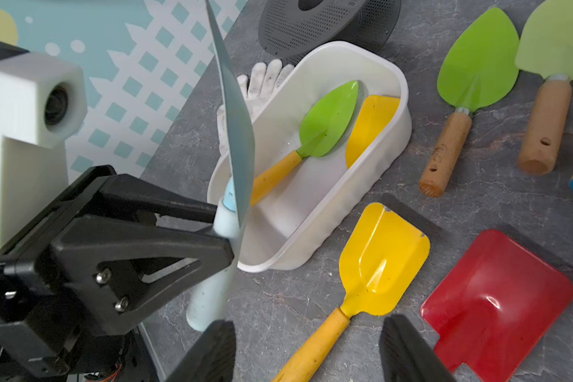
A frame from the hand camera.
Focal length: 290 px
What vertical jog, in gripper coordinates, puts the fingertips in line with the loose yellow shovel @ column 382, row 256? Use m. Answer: down 0.098
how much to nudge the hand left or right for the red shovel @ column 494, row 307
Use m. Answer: right 0.141
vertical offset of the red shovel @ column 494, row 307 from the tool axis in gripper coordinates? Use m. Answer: down 0.096
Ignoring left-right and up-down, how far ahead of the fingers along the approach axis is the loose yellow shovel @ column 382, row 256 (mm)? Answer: 151
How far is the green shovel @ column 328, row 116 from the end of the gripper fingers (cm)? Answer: 31.0
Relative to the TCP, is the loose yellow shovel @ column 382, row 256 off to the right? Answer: Yep
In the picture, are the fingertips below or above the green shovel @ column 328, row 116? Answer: Below
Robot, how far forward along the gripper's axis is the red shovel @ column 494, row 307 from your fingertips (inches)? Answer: 3.8
